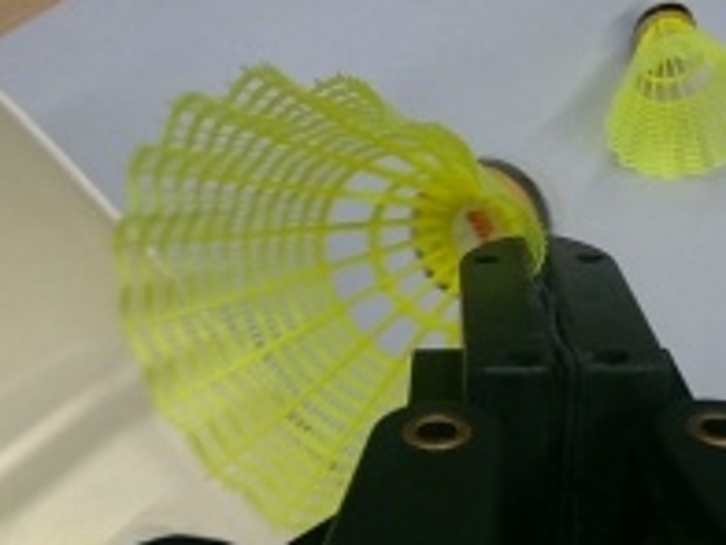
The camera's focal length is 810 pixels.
From where this photo was taken, how far away is point (457, 83)?
A) 0.68 m B) 0.36 m

B

From where this photo was taken, how far away is point (175, 483)?
A) 0.29 m B) 0.20 m

A

From where this photo was taken, how far away is point (450, 38)?
A) 0.05 m B) 0.19 m C) 0.10 m D) 0.37 m

D

